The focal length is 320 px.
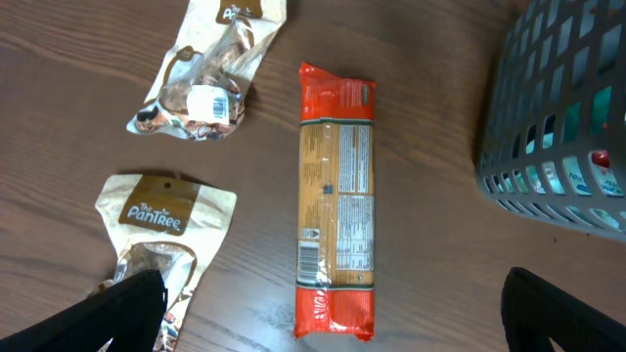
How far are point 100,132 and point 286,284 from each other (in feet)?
0.989

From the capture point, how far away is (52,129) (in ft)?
1.322

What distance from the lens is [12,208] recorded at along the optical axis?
394 mm

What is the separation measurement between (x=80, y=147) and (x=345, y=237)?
0.350m

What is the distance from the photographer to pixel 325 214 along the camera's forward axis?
1.135 feet

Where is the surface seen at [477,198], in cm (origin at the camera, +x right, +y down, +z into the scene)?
(19.1, 2.5, 37.3)

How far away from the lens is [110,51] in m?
0.411

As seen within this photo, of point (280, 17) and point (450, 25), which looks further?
point (450, 25)

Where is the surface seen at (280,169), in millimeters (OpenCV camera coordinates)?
(-42, -8, 385)

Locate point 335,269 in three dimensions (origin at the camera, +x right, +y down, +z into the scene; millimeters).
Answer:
(21, 98, 337)

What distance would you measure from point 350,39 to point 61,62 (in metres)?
0.379

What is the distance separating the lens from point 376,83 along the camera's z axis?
1.288ft

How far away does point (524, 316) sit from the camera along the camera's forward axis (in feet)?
0.268

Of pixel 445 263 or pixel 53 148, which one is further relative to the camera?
pixel 53 148

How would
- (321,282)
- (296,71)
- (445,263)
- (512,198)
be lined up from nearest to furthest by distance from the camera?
(512,198) < (321,282) < (445,263) < (296,71)

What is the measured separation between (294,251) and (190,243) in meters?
0.118

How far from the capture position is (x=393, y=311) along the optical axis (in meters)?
0.363

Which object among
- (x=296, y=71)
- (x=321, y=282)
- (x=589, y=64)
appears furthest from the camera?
(x=296, y=71)

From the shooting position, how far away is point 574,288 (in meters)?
0.357

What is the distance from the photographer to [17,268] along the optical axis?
386 mm

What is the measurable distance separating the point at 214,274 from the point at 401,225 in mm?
228

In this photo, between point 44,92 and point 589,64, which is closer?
point 589,64

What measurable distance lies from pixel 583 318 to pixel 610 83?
0.159m
